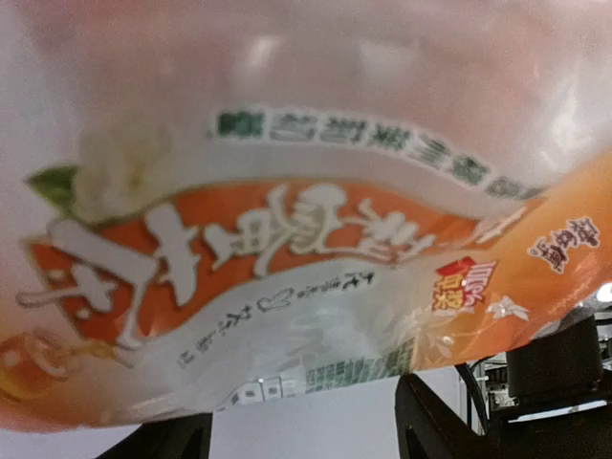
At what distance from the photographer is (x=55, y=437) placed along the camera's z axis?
15.7cm
